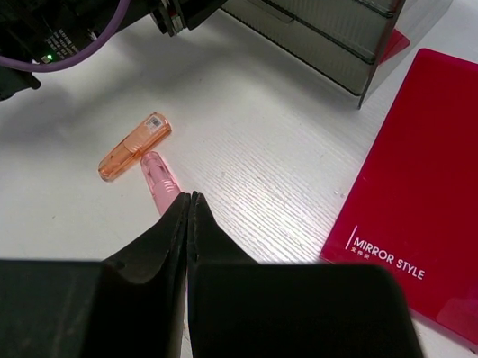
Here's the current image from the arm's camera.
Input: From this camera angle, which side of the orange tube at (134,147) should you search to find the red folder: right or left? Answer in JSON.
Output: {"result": "right"}
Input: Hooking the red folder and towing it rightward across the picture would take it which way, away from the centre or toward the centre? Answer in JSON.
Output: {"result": "away from the centre"}
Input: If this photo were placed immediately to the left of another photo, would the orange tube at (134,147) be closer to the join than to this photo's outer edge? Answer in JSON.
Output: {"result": "no"}
